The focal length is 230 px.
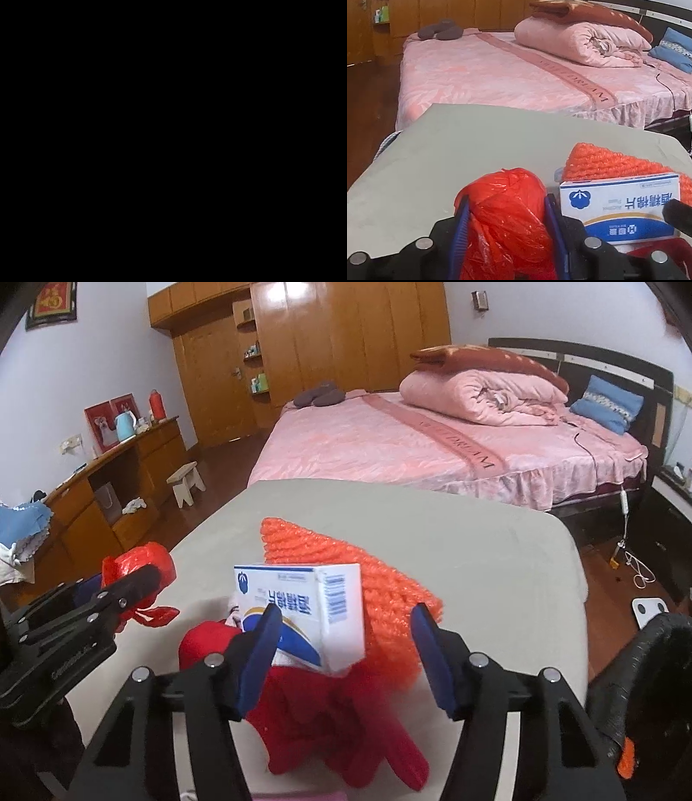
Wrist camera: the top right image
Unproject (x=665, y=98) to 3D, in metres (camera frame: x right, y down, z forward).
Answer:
(0.750, -0.214, 0.974)

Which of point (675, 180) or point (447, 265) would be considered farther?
point (675, 180)

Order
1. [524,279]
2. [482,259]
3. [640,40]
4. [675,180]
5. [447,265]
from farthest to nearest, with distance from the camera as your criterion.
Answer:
[640,40] > [524,279] > [675,180] > [482,259] > [447,265]

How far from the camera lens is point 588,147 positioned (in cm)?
20.2

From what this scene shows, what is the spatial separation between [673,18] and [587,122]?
6.148ft

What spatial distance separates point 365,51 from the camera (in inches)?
106.02

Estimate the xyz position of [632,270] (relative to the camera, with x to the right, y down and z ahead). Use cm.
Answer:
(4.1, 4.6, 6.4)

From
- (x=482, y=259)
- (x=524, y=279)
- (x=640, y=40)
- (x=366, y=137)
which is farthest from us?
(x=366, y=137)

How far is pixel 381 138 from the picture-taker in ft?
4.18

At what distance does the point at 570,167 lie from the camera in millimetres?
200

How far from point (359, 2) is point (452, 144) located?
139.81 inches

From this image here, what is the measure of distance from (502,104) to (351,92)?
2.10 meters

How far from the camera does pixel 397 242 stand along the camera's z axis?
19.7 cm

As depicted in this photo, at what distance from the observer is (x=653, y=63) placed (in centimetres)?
140.1

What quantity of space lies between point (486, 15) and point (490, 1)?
0.21m

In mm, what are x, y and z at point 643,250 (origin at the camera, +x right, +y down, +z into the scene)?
(102, 89, 151)

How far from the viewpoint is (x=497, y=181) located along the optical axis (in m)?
0.12

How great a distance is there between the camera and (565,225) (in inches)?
3.56

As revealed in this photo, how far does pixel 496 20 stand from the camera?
2953 mm

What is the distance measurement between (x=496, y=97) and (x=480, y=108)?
21.1 cm

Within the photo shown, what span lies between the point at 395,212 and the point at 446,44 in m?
1.37

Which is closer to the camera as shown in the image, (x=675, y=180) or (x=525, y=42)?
(x=675, y=180)

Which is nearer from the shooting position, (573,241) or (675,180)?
(573,241)
